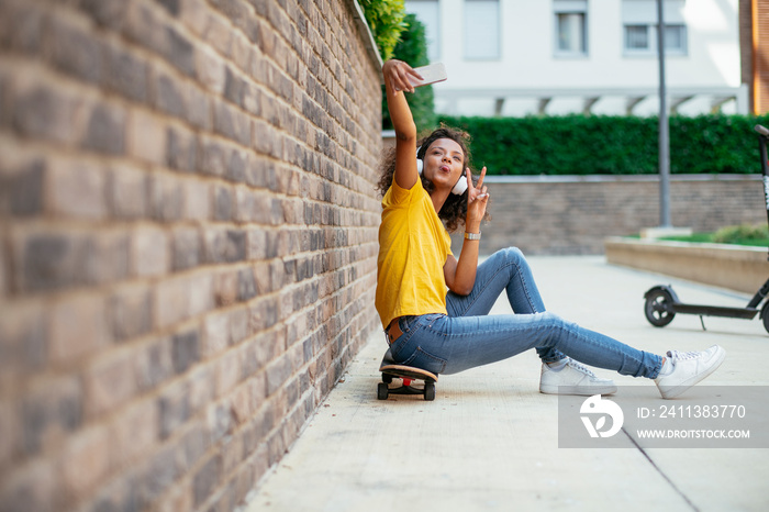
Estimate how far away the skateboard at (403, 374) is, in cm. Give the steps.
Edges: (381, 376), (437, 376)
Physical size ~ 29.0 cm
Size in the image = 437 - 381 = 56 px
Focal length ~ 740 px
Distance = focal length * physical size / size in the image = 740 * 29.0 / 56 = 383.2 cm
